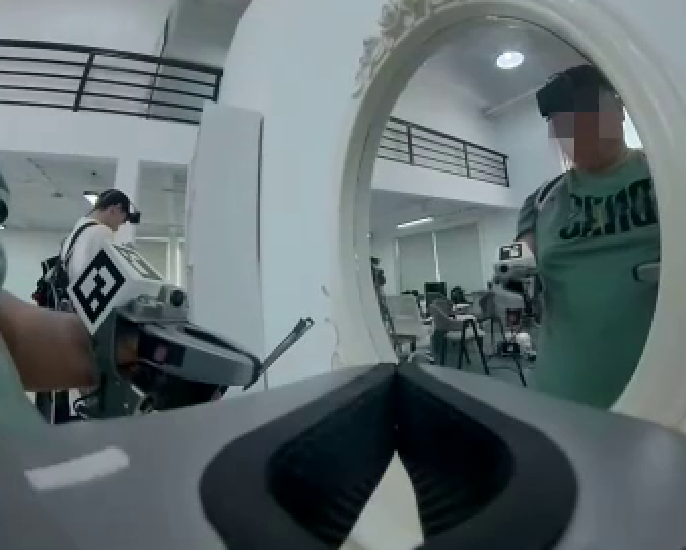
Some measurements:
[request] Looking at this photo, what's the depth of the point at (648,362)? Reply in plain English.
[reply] The camera is 15.7 centimeters from the point at (648,362).
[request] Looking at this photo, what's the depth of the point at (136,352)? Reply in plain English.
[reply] The camera is 25.6 centimeters from the point at (136,352).
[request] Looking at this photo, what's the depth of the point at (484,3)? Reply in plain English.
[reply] The camera is 22.6 centimeters from the point at (484,3).
